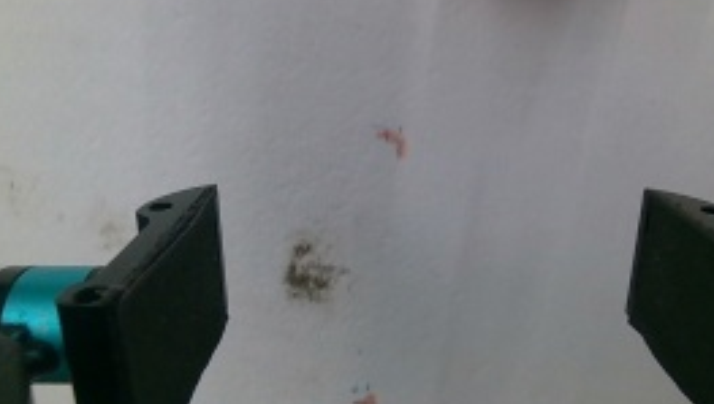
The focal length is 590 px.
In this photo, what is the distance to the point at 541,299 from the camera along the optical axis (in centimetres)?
19.4

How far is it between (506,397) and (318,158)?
10.7 centimetres

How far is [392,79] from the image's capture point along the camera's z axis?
7.10 inches

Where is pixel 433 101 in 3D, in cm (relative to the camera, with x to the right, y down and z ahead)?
(2.3, -3.1, 18.0)

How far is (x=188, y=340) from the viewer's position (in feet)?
0.294

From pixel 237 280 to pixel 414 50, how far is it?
101 mm

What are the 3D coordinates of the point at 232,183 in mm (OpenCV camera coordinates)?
(-42, -6, 200)

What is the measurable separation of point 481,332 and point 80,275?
149 mm

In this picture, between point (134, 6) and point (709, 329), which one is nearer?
point (709, 329)

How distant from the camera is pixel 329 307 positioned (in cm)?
20.9

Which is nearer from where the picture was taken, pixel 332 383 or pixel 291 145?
pixel 291 145

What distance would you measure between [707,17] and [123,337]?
16.8 cm

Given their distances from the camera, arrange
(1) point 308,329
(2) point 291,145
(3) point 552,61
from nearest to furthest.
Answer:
(3) point 552,61 < (2) point 291,145 < (1) point 308,329

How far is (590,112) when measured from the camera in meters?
0.173

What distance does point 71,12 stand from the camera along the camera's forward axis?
0.192 meters

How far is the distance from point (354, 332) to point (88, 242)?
10.3 centimetres

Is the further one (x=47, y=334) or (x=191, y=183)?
(x=191, y=183)

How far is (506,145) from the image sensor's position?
18.0 cm

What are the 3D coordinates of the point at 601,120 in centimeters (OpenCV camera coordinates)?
(7.3, -2.4, 17.3)

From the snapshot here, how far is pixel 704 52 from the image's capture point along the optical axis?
16.2 centimetres

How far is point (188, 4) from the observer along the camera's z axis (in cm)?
18.4

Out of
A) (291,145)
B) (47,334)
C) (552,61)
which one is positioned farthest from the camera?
(291,145)
